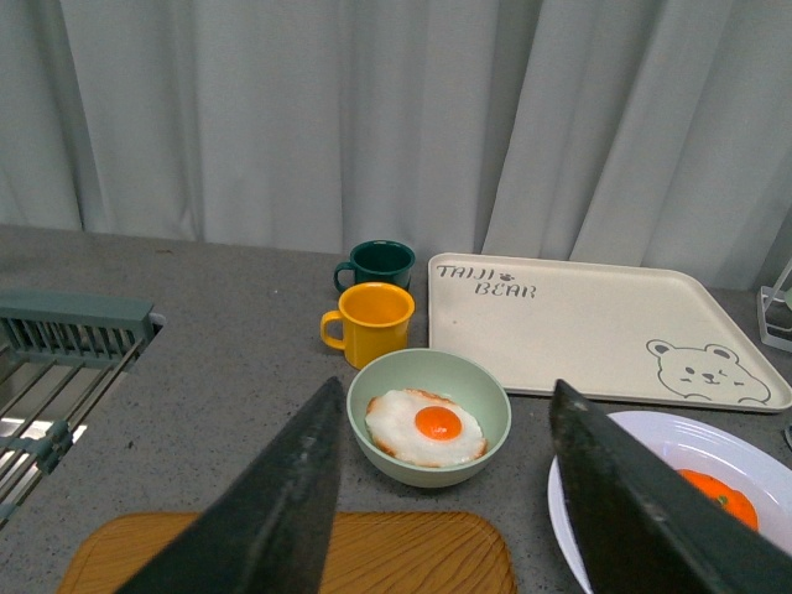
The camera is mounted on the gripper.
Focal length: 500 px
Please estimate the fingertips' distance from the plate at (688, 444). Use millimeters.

About 422mm straight-line.

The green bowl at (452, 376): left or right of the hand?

Right, judging by the image.

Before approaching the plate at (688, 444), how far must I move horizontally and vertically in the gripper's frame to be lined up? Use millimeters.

Shift 247mm right and 254mm down.

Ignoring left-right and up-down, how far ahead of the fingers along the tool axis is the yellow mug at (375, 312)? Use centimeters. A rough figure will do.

Roughly 38cm.

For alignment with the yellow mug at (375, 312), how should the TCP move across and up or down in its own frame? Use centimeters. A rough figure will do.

Move 3cm left and 21cm down.

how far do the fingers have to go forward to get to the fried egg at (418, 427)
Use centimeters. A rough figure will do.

24cm or so.

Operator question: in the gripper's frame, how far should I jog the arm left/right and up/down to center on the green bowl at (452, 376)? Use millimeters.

Shift 43mm right and 222mm down.

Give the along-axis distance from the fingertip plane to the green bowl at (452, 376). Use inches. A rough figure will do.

About 11in.

